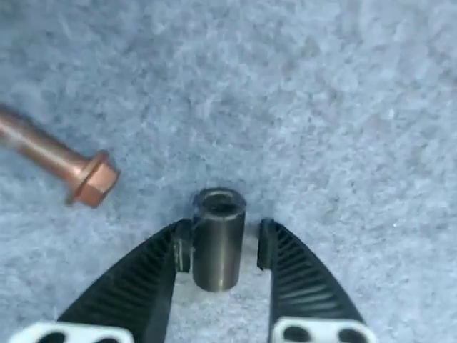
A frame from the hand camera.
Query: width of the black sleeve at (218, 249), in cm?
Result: 1.7 cm.
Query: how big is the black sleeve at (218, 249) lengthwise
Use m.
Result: 0.037 m.
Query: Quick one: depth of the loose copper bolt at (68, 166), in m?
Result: 0.099 m.
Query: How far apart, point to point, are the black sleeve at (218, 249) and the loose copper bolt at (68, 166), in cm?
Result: 5.3 cm.
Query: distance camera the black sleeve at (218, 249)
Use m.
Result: 0.106 m.
